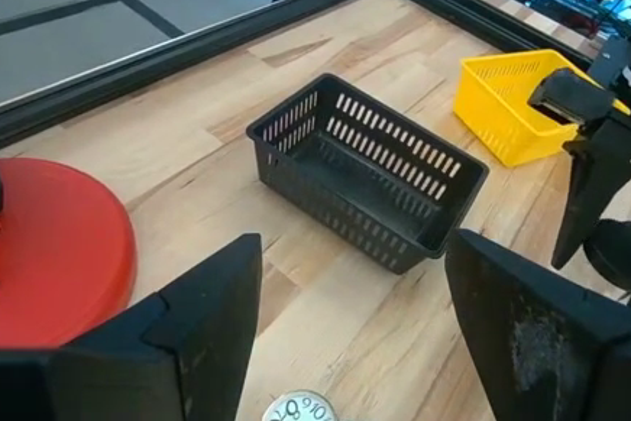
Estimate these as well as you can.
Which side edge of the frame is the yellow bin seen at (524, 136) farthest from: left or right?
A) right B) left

B

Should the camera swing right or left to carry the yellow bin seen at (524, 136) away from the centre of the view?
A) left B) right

A

